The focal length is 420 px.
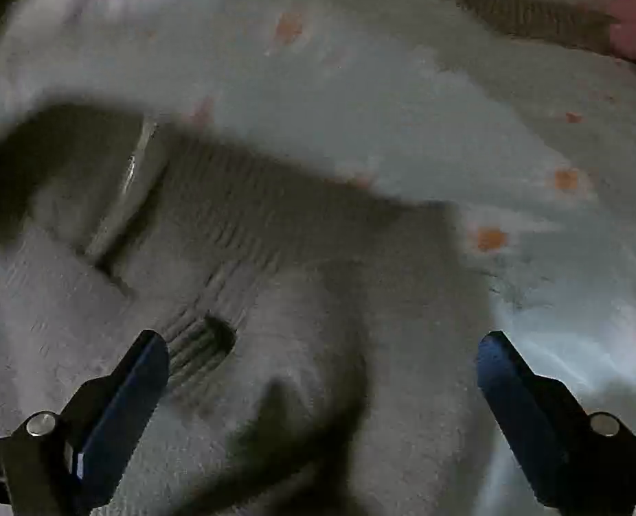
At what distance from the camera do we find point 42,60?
42.9 cm

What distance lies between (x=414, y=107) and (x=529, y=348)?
203 millimetres

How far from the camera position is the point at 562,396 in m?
0.08

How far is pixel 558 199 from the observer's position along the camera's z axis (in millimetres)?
233

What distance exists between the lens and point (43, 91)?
405 millimetres

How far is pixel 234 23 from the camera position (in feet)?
1.16

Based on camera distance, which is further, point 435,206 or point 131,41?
point 131,41

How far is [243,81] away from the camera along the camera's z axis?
0.34m

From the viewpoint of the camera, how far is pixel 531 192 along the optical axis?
0.24 meters

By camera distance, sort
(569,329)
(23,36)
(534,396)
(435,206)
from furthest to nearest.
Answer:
(23,36)
(435,206)
(569,329)
(534,396)

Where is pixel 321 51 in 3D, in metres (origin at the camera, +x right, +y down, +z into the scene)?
(0.003, -0.173, 0.330)

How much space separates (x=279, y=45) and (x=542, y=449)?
0.36 metres

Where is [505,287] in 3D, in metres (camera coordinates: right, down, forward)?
(0.098, 0.016, 0.208)

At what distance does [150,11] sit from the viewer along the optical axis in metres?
0.39

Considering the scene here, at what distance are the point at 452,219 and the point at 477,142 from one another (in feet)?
0.25

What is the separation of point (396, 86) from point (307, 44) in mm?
87

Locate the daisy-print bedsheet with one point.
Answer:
(634,209)

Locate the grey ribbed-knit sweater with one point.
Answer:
[213, 331]

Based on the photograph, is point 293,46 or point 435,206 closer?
point 435,206
